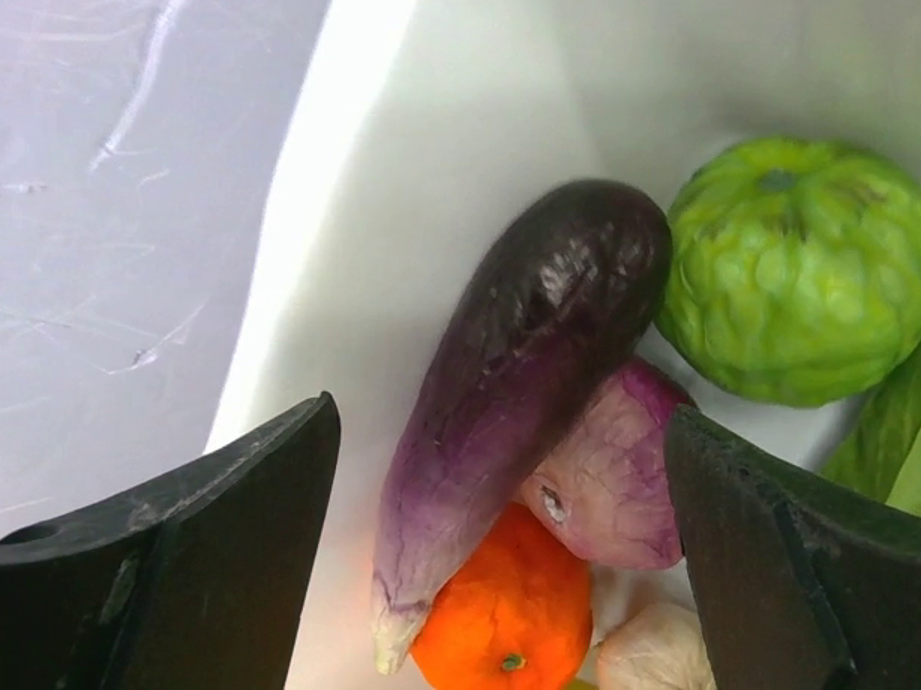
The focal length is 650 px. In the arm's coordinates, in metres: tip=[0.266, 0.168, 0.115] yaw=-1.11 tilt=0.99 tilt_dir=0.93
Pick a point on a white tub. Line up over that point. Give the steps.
White tub: at (503, 81)
Where the gripper would land: (533, 410)
Offset right in the image ≈ 0.006 m (as if seen from straight overhead; perspective puts the point's pixel left of the landing spot)
Offset up in the image ≈ 0.073 m
Image right, in the arm's axes = (cos(yaw), sin(yaw)) = (cos(-1.11), sin(-1.11)) = (0.445, -0.896)
Image up, in the arm's axes = (-sin(yaw), cos(yaw)) = (0.896, 0.445)
Move = offset right × image right + offset up × image up = 0.006 × (0.445, -0.896) + 0.073 × (0.896, 0.445) = (0.068, 0.027) m
Goal = tip + move = (0.266, 0.168) + (0.068, 0.027) = (0.334, 0.195) m
Length of the move = √(0.068² + 0.027²) = 0.073 m
Lined up already (within 0.02 m)? 0.073 ≥ 0.02, so no
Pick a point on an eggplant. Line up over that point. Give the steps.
Eggplant: at (560, 299)
Where the gripper would land: (533, 410)
Offset right in the image ≈ 0.009 m
Offset up in the image ≈ 0.027 m
Image right, in the arm's axes = (cos(yaw), sin(yaw)) = (cos(-1.11), sin(-1.11)) = (0.445, -0.896)
Image up, in the arm's axes = (-sin(yaw), cos(yaw)) = (0.896, 0.445)
Move = offset right × image right + offset up × image up = 0.009 × (0.445, -0.896) + 0.027 × (0.896, 0.445) = (0.028, 0.004) m
Goal = tip + move = (0.266, 0.168) + (0.028, 0.004) = (0.294, 0.172) m
Length of the move = √(0.028² + 0.004²) = 0.028 m
Lined up already (within 0.02 m)? 0.028 ≥ 0.02, so no
